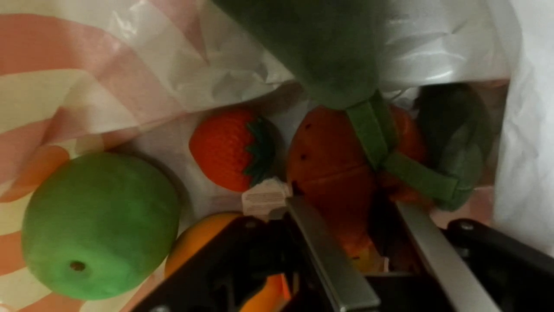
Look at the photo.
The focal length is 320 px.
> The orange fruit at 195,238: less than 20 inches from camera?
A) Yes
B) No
A) Yes
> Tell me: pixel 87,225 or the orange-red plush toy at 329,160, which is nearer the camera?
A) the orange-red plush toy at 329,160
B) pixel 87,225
A) the orange-red plush toy at 329,160
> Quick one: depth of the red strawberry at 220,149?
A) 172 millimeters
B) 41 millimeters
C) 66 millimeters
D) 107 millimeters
A) 172 millimeters
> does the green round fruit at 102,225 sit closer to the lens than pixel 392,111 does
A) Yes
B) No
B) No
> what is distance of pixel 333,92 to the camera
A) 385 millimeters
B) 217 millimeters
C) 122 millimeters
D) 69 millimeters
C) 122 millimeters
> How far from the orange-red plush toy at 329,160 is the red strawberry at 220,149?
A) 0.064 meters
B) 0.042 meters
A) 0.064 meters
